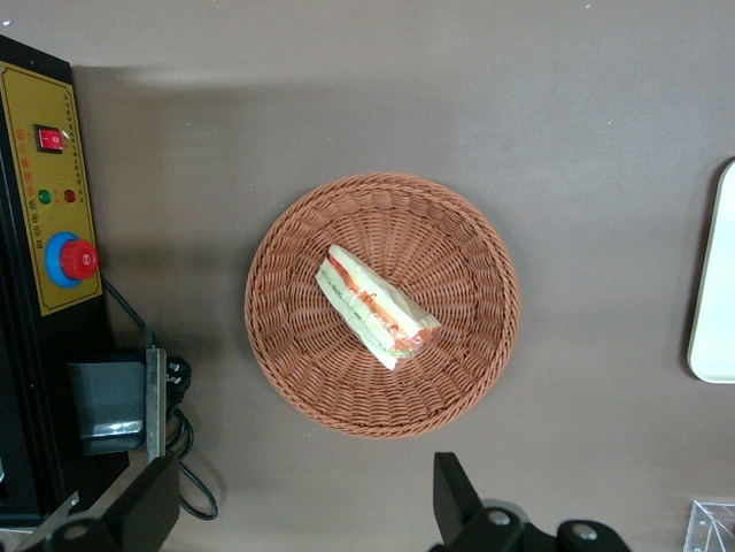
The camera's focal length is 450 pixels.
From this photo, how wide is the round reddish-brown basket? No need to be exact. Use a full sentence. The true width of the round reddish-brown basket is 11 inches.
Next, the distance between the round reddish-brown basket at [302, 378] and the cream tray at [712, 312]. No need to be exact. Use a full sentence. Going straight from the round reddish-brown basket to the cream tray covers 19 inches.
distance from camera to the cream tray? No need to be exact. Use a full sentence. The camera sees the cream tray at a depth of 20 inches.
